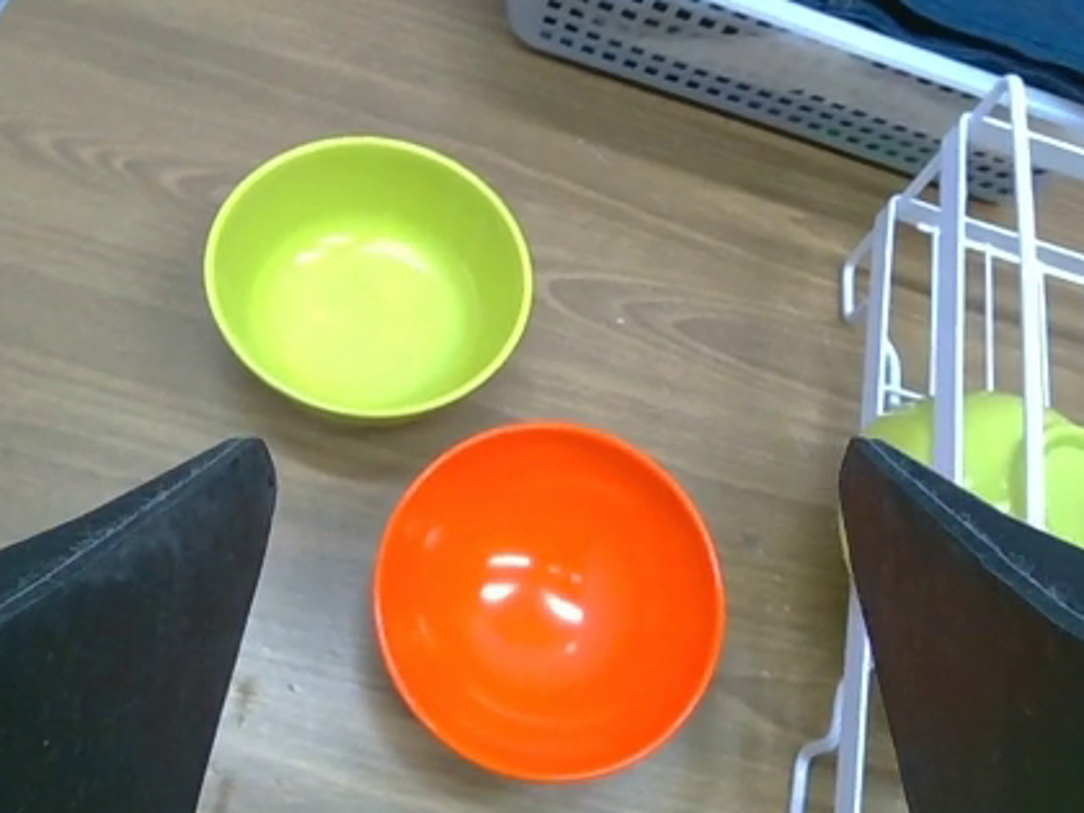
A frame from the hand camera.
- What width must the gripper clear to close on the lime green bowl @ (370, 274)? A rough figure will do. Tell me briefly.
- Close to 4 inches.
- The red-orange bowl @ (548, 576) less wide than 8 inches?
- Yes
